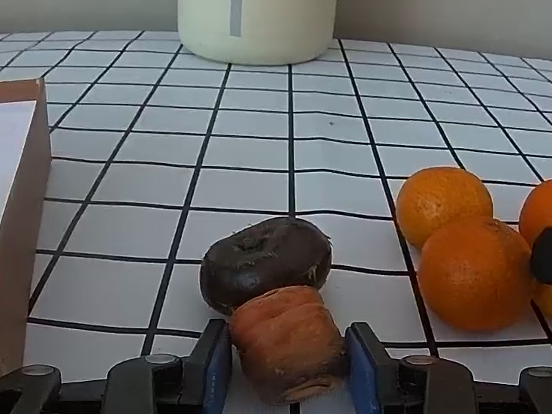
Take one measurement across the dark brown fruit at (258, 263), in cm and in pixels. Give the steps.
Real span ≈ 4.4 cm
Edges: (199, 280), (329, 243)
Span in pixels = √((329 - 199)² + (280 - 243)²) = 135 px
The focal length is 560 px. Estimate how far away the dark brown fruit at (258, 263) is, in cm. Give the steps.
Distance from the camera = focal length × real span / span in pixels = 560 × 4.4 / 135 = 18.3 cm
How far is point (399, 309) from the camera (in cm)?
19.7
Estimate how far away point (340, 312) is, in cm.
19.4
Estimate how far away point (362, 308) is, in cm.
19.7
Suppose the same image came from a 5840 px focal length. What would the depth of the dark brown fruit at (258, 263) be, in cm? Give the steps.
Distance from the camera = focal length × real span / span in pixels = 5840 × 4.4 / 135 = 190.3 cm
